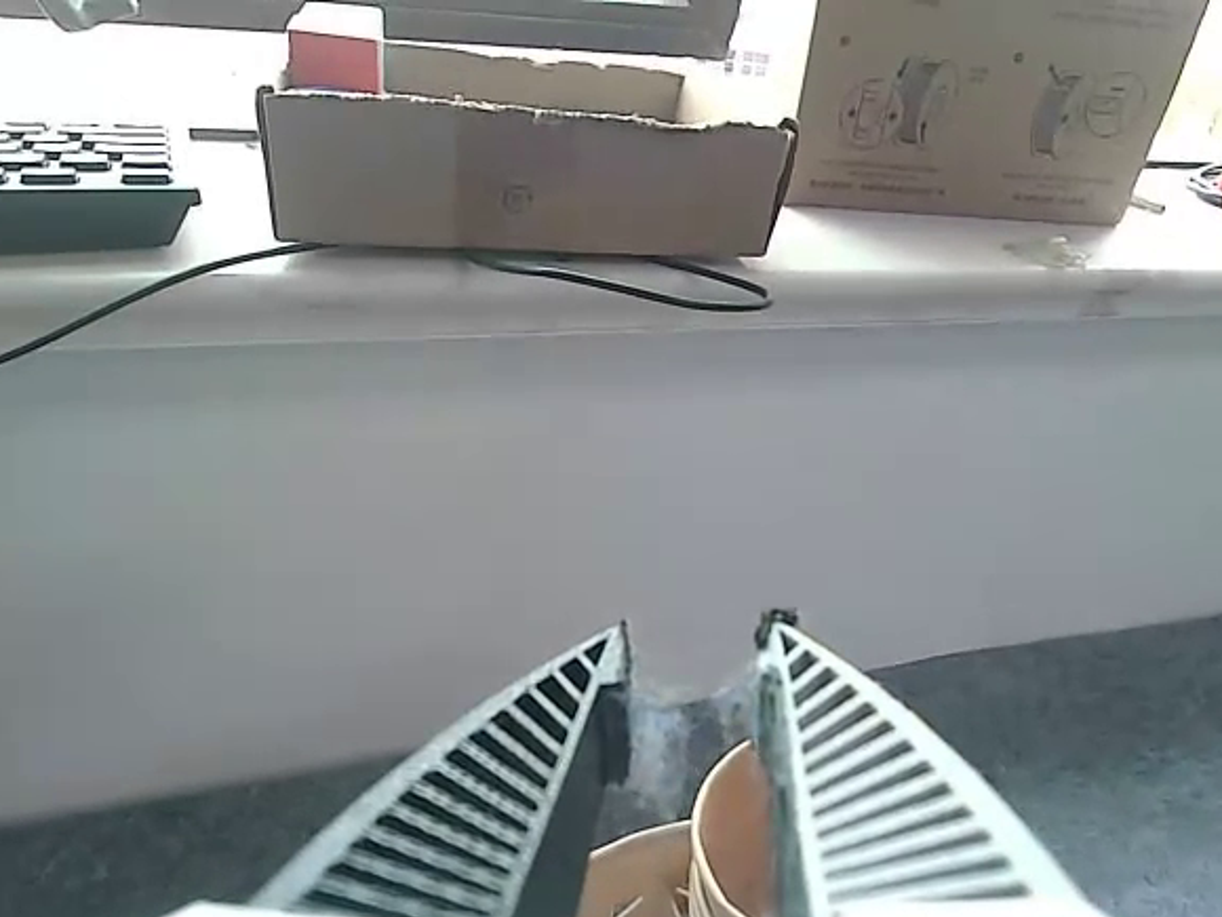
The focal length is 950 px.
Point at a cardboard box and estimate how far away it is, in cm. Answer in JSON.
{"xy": [521, 161], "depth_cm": 33.0}
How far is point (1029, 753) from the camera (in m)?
0.54
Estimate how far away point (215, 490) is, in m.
0.39
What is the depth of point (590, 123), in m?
0.33
